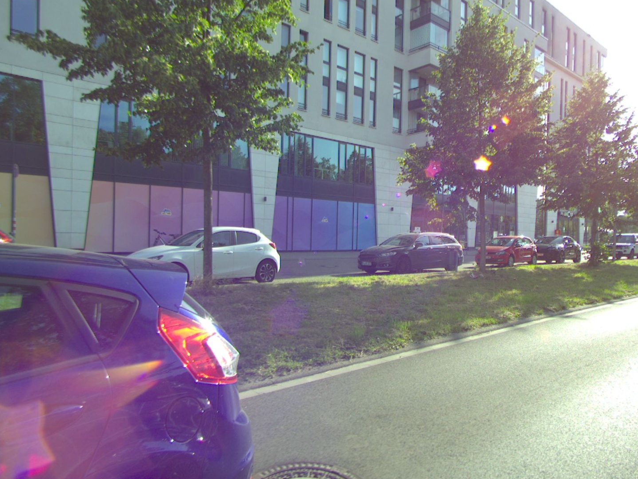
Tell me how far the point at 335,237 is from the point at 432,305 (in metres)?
19.3

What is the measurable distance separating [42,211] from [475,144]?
56.4ft

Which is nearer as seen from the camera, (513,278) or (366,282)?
(366,282)

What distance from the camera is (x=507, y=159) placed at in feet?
42.9

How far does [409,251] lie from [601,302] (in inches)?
251

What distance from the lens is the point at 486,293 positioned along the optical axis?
417 inches

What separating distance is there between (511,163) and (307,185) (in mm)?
14564

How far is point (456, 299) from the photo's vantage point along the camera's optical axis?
31.5ft

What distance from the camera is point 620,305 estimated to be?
32.5 ft

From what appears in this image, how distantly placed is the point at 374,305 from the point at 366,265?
7.27m

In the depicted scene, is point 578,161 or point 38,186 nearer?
point 38,186

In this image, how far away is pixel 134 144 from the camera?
342 inches

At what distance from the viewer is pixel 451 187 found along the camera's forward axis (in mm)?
14068

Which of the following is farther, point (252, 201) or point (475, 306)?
point (252, 201)

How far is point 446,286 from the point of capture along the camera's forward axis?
37.2ft

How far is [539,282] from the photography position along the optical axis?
13.3 metres

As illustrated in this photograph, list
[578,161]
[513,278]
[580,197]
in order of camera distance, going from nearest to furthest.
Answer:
1. [513,278]
2. [578,161]
3. [580,197]

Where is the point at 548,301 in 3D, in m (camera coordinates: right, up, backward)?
(5.18, -1.33, -9.83)

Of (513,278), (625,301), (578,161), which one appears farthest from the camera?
(578,161)

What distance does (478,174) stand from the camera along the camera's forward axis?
13354mm

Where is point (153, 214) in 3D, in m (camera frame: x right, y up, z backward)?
(-7.86, 1.15, -21.13)

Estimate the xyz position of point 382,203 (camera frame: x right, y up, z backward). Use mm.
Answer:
(4416, 2394, -30648)

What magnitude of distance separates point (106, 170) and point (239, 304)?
48.4 ft
